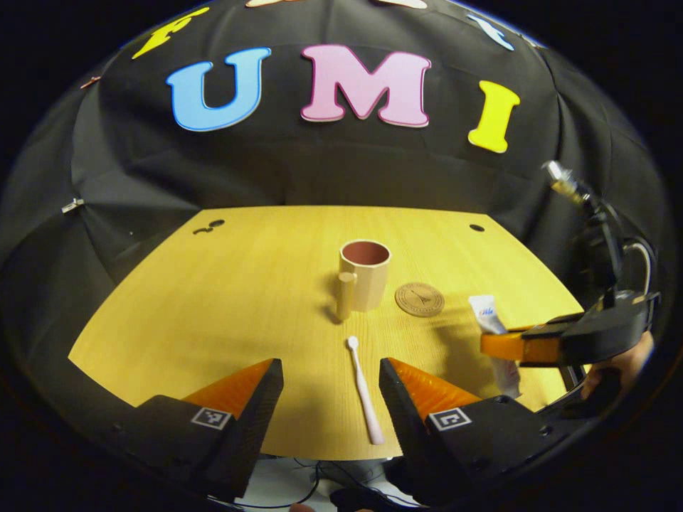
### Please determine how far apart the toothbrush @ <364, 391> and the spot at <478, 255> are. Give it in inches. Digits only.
18.8

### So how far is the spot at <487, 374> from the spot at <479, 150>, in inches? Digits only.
27.8

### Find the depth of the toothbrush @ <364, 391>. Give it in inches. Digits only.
9.2

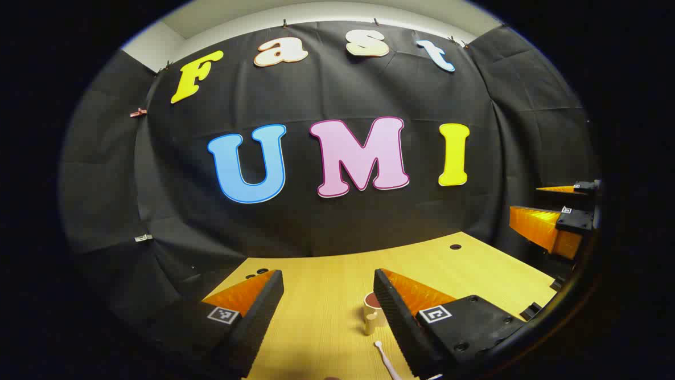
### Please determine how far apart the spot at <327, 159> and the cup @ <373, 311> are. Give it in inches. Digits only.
21.4

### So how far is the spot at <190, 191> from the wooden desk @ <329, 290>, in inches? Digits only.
27.8

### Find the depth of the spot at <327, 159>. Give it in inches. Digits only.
25.0

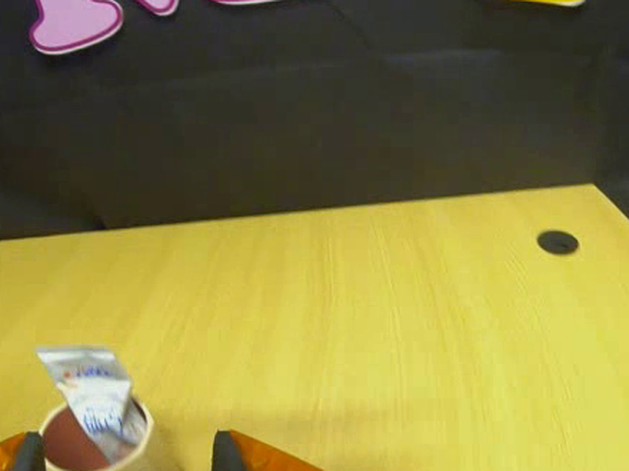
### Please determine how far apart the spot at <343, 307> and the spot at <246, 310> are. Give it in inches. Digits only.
3.8

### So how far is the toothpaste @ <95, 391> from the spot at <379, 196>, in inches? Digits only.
18.6

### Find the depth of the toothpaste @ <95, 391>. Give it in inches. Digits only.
8.2

